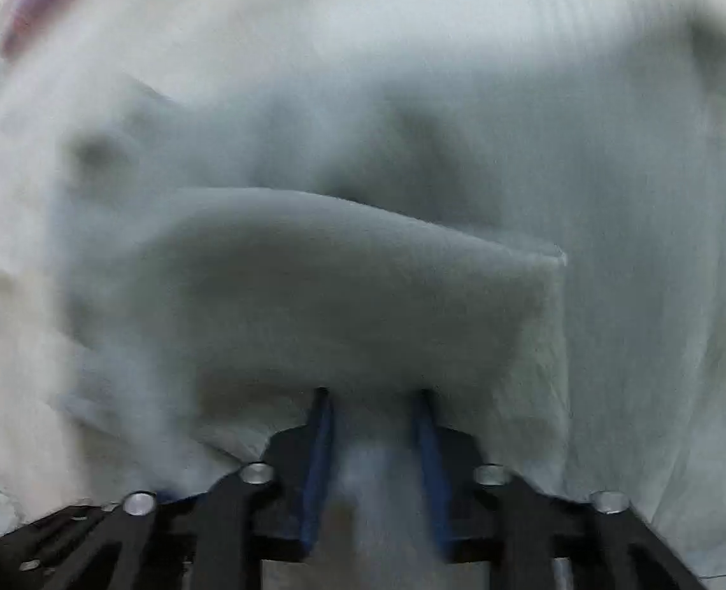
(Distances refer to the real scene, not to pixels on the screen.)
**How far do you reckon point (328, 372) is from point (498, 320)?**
5.7 cm

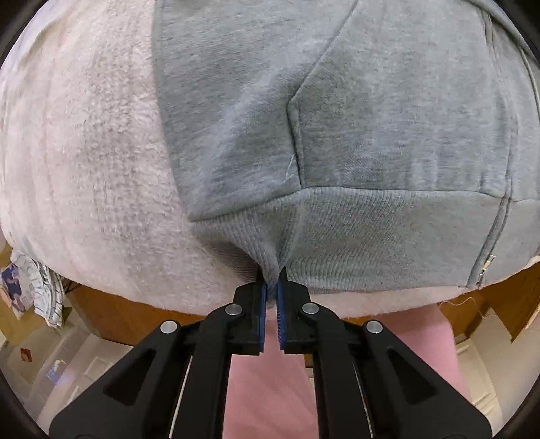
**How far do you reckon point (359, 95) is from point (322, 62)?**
2.9 cm

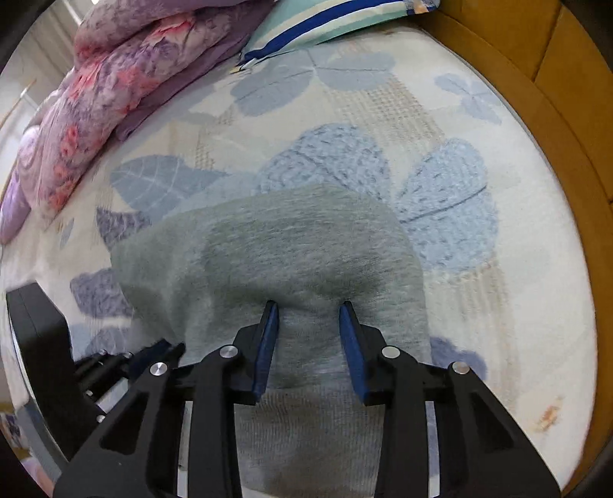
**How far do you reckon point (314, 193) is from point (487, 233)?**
16.0 cm

